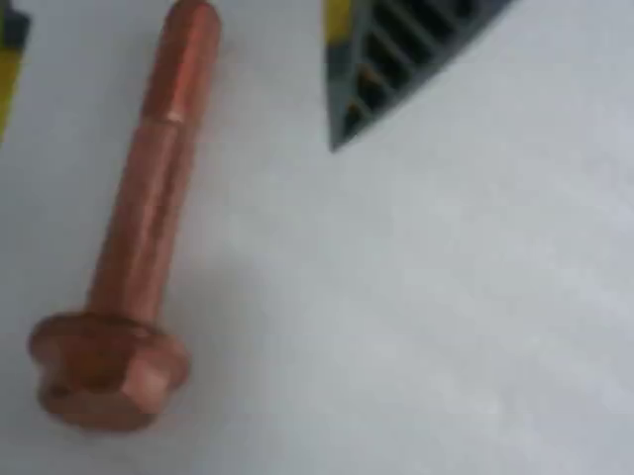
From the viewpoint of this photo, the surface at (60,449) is 0.191 m away.
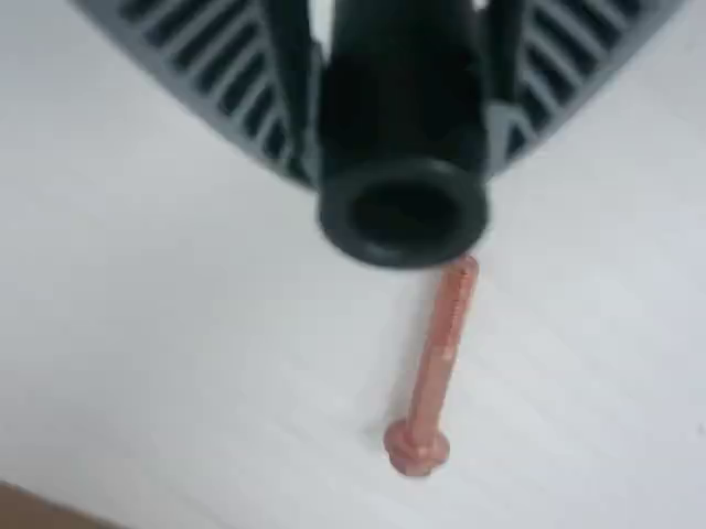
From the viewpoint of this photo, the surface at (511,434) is 0.214 m away.
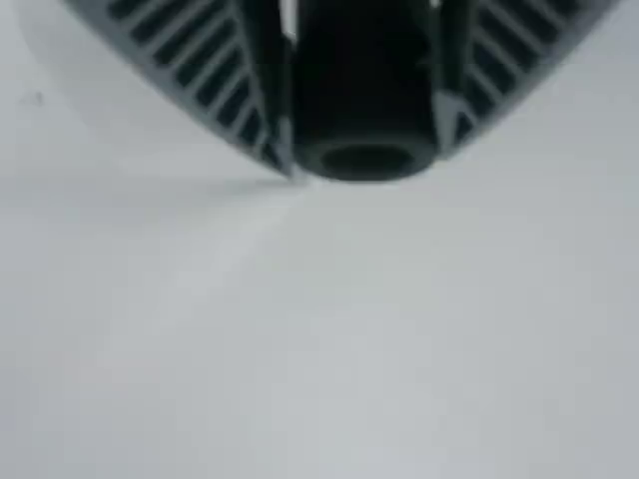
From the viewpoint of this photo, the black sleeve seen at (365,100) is 0.089 m away.
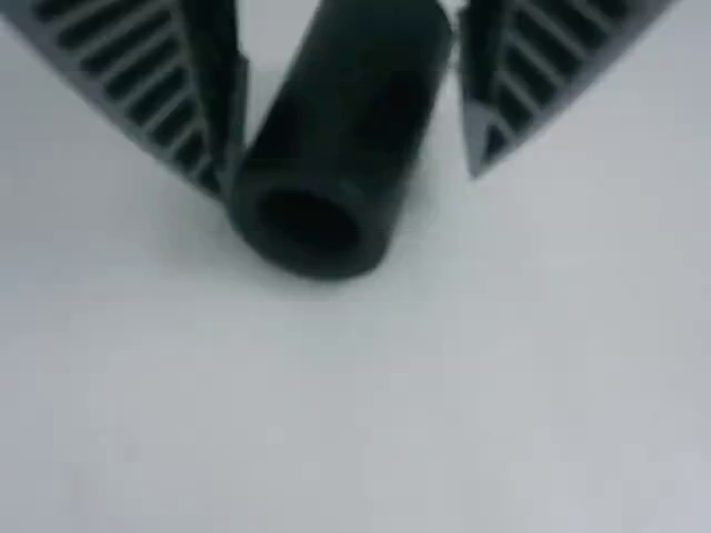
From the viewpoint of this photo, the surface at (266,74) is 0.142 m away.
